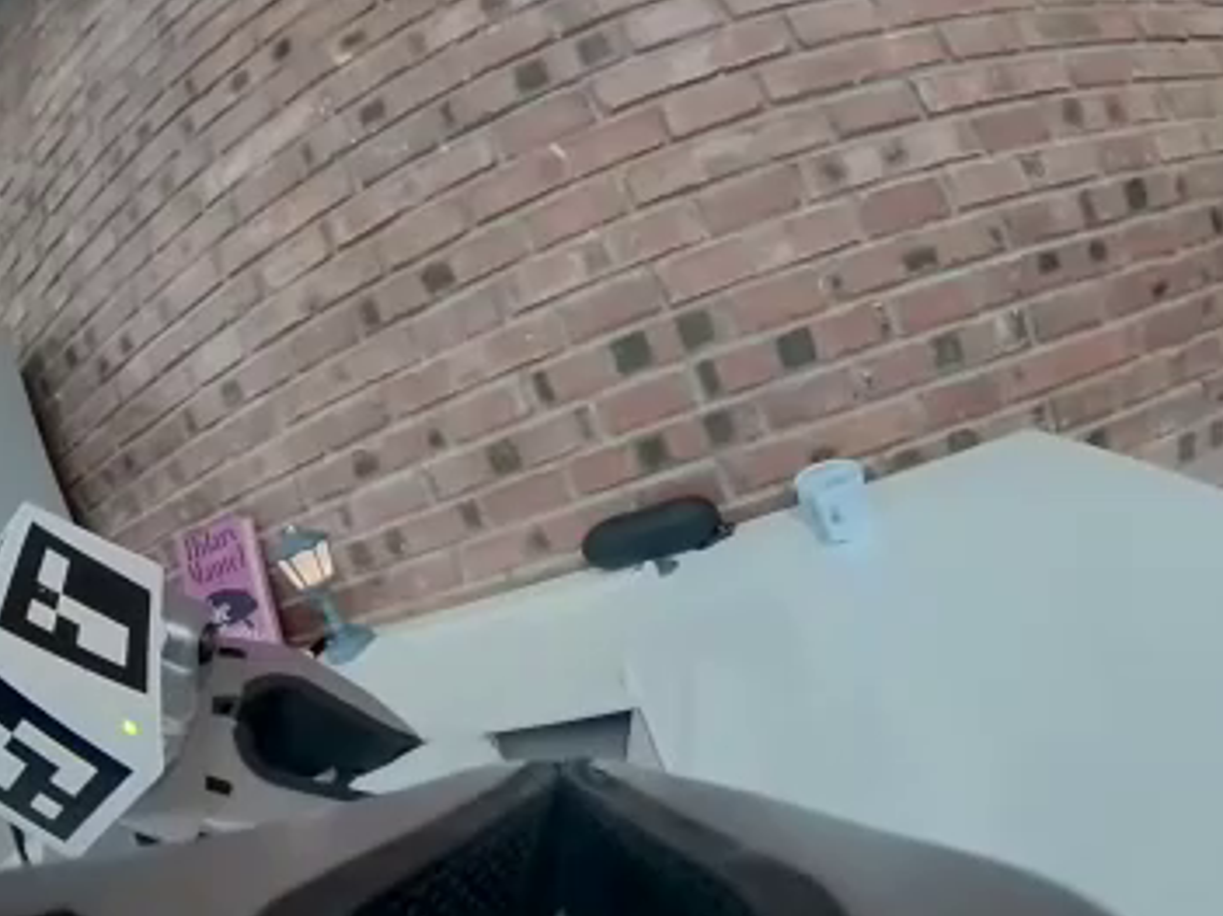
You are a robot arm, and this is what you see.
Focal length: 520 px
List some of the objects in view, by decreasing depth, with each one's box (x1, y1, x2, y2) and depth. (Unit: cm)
1. pink book: [174, 515, 282, 644]; 72.6 cm
2. light blue cup: [794, 460, 871, 547]; 47.5 cm

